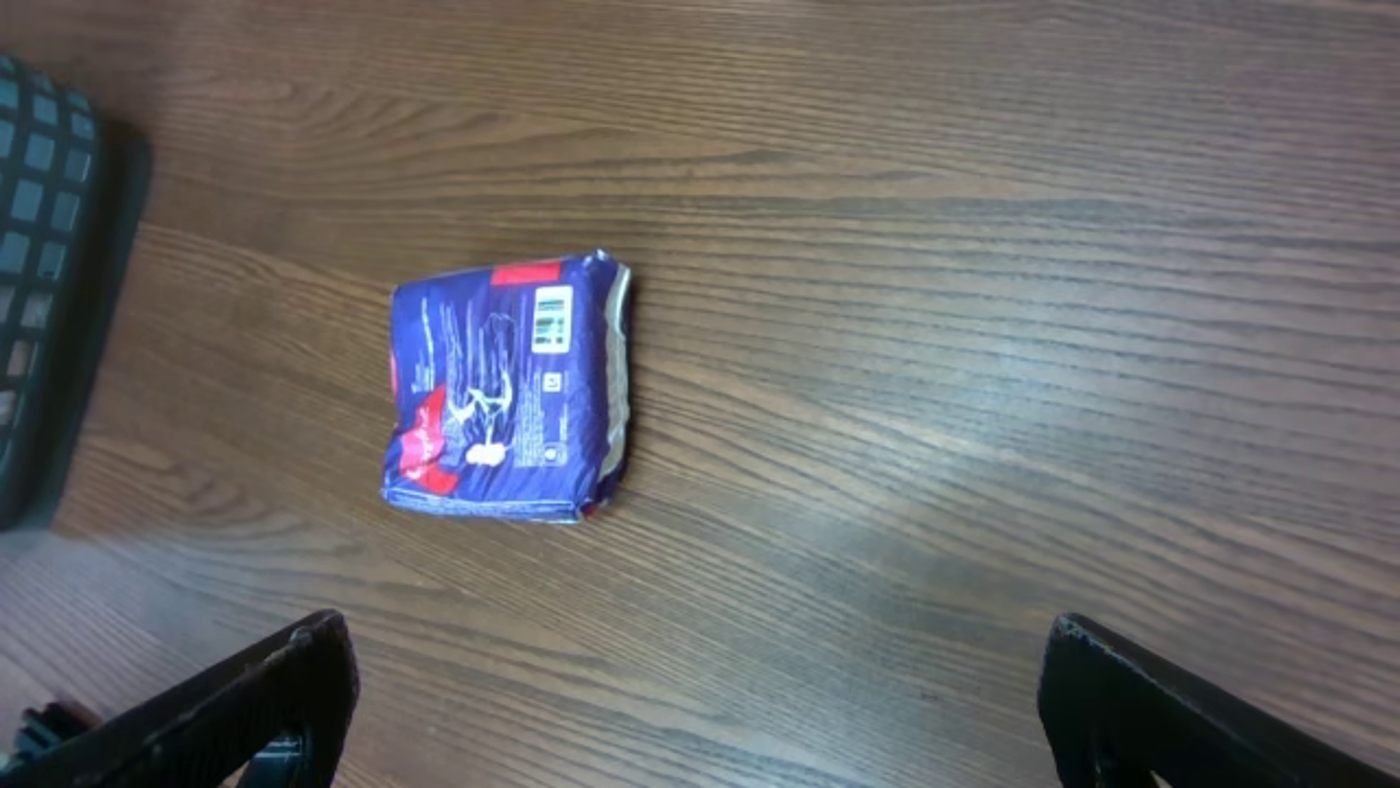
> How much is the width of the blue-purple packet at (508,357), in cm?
roughly 12.1 centimeters
